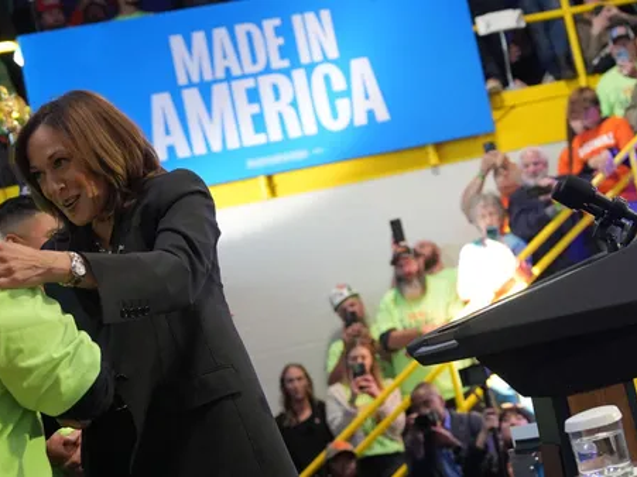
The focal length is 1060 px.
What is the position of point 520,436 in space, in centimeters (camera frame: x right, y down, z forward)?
(49, 48, 259)

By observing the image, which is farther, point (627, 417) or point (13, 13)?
point (13, 13)

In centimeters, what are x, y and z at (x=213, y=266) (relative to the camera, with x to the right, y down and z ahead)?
(-17, 5, 175)

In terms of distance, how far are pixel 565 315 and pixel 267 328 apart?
221 inches

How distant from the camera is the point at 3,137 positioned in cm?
694

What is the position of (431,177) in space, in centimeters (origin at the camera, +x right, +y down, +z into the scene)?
(74, -40, 700)

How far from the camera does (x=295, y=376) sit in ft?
21.6

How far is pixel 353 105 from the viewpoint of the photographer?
709 centimetres

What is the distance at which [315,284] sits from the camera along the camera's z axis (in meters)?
6.91

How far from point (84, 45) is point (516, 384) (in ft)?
19.7

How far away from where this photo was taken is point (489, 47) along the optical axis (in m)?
7.45

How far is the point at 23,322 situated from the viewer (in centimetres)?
135

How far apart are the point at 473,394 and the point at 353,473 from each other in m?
0.86

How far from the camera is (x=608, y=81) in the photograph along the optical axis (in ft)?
22.7

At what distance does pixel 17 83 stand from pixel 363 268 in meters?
2.74

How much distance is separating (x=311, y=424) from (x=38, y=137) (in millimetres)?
4847

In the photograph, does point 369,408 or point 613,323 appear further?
point 369,408

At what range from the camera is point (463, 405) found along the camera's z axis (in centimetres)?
633

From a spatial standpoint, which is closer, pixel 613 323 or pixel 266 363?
pixel 613 323

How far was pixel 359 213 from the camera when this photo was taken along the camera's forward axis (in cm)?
700

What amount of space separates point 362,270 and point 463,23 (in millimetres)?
1811
